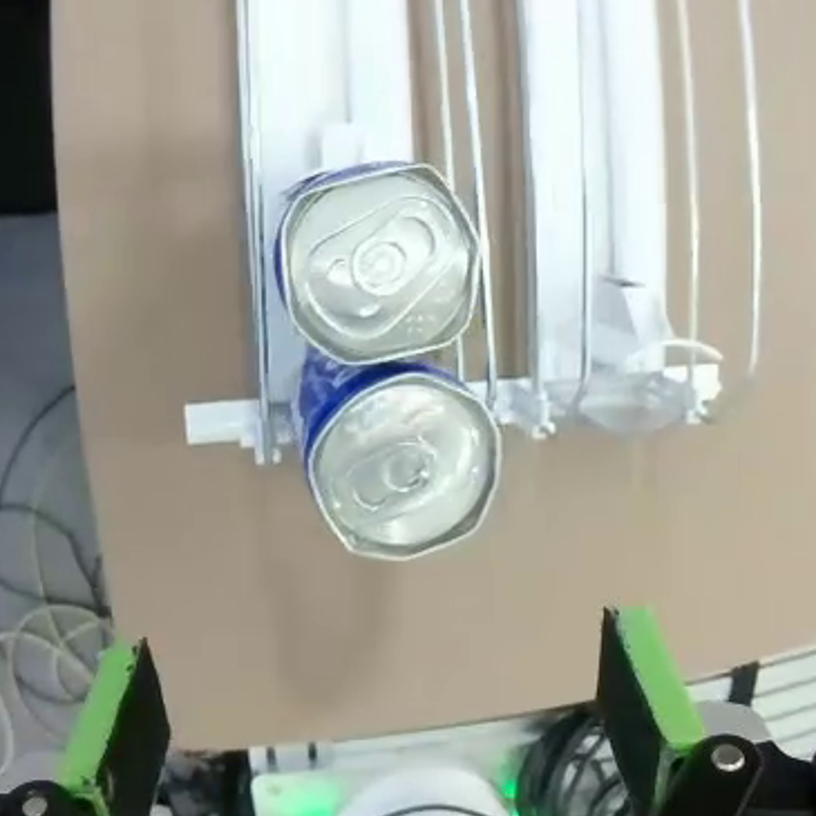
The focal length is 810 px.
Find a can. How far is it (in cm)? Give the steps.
Location: (376, 242)
Endpoints: (277, 281), (477, 243)
Apparent size = sqrt((477 - 277)^2 + (281 - 243)^2) = 204 px
Real size ≈ 5.1 cm
Depth = focal length * real size / apparent size = 810 * 5.1 / 204 = 20.2 cm
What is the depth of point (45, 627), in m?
1.31
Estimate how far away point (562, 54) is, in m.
0.32
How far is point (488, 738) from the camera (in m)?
0.56
